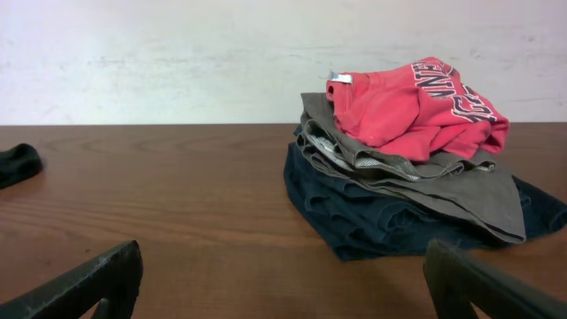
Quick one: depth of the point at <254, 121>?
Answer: The scene depth at the point at <254, 121> is 637 millimetres.
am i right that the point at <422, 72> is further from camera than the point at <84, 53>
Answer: no
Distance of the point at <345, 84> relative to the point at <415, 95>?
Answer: Straight-line distance, the point at <415, 95> to the point at <345, 84>: 102 millimetres.
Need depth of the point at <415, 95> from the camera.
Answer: The point at <415, 95> lies at roughly 328 millimetres from the camera.
